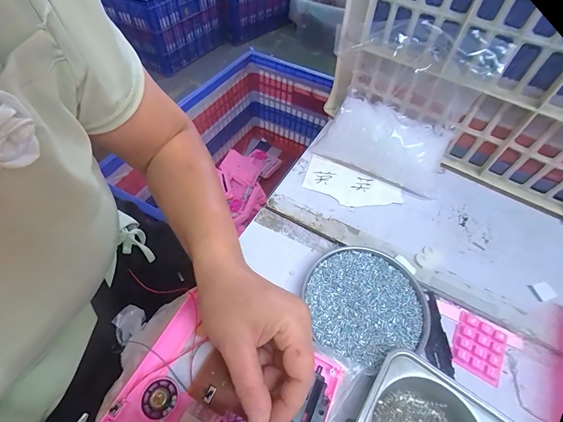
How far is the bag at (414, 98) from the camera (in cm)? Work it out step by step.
Endpoints: (476, 29), (409, 191)
Actual size ~ 24.8 cm
Size in the image = sqrt((476 - 409)**2 + (191 - 29)**2) = 175 px
Focal length ~ 290 px
Depth = focal length * actual size / size in the image = 290 * 24.8 / 175 = 41.1 cm
